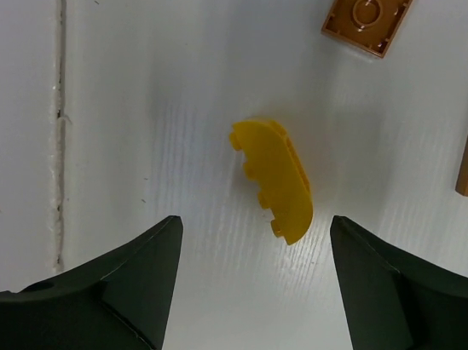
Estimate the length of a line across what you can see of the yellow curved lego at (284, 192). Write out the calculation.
Physical span ≈ 5.9 cm
Endpoints: (250, 119), (304, 234)
Span in pixels = sqrt((304 - 250)^2 + (234 - 119)^2) = 127 px
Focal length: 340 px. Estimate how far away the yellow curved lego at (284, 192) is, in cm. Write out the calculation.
Distance from the camera = focal length * physical span / span in pixels = 340 * 5.9 / 127 = 15.8 cm
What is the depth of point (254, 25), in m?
0.166
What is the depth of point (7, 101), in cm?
18.8
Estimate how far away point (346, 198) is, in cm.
18.3
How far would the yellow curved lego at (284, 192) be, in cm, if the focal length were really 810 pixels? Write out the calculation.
Distance from the camera = focal length * physical span / span in pixels = 810 * 5.9 / 127 = 37.6 cm
